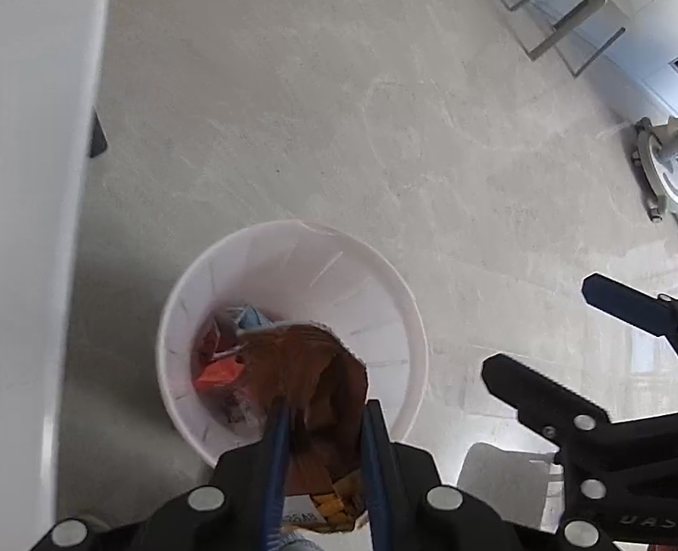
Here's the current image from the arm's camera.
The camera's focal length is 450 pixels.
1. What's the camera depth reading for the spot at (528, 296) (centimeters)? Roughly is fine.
118 cm
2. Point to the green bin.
not in view
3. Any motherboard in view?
no
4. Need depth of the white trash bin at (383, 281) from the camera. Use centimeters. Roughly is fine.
44 cm
